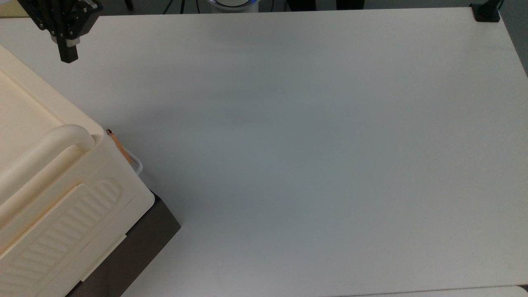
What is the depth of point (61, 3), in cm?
48.5
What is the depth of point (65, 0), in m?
0.483
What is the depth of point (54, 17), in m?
0.496
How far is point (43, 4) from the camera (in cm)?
49.1
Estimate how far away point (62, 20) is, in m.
0.497
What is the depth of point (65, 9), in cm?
49.1
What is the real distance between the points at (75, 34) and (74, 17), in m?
0.029
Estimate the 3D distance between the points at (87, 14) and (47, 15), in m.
0.065
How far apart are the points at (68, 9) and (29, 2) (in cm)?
6.7
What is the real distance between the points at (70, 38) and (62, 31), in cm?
1.4
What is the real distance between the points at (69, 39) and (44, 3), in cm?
5.3
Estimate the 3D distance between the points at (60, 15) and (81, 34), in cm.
3.4
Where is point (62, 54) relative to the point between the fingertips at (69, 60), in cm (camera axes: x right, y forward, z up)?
-0.3, -1.5, 0.5
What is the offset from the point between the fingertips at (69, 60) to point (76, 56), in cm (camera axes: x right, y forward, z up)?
1.4, -0.8, 0.4
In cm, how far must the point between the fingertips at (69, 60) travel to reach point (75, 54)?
1.7
